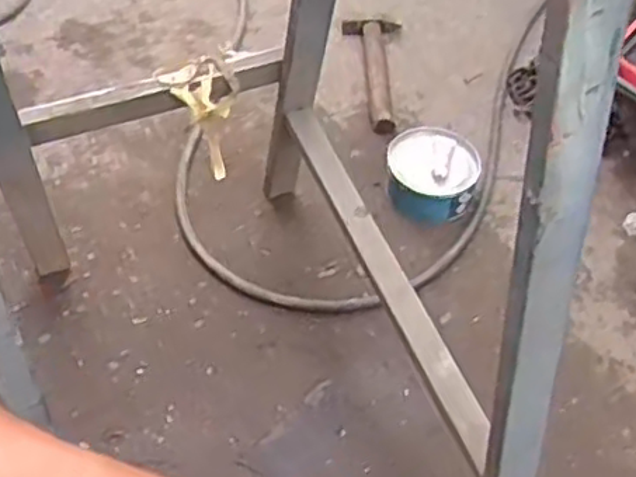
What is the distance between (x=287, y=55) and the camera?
1.022 m

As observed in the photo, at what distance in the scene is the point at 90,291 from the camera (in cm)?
121.4

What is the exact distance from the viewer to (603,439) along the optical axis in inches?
41.84

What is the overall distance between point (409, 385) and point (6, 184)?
58.3 centimetres

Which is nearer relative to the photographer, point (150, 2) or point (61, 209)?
point (61, 209)

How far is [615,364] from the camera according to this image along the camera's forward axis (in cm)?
113.6

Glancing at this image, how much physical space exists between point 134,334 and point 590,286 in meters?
0.692

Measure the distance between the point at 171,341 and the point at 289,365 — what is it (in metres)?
0.172

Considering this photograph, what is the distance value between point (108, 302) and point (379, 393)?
0.424 m

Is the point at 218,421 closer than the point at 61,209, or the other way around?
the point at 218,421

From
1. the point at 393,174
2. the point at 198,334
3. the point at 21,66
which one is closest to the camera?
the point at 198,334

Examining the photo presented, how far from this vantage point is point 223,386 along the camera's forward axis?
110.9 centimetres

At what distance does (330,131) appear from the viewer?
4.745 feet

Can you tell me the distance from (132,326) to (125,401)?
119 mm

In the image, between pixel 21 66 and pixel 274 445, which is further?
pixel 21 66

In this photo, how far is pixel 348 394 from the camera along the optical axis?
1.099 metres

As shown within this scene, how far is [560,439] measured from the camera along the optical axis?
103.6cm

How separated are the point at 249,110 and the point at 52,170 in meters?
0.353

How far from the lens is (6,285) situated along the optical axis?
1222 millimetres

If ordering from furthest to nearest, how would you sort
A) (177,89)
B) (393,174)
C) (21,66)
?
(21,66)
(393,174)
(177,89)

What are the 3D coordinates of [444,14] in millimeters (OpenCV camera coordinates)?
(257, -455, 1629)

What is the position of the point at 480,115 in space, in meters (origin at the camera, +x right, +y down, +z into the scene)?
(0.293, -0.221, 1.436)

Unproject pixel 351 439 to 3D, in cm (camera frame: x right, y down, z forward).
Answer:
(4.5, 26.8, 106.1)
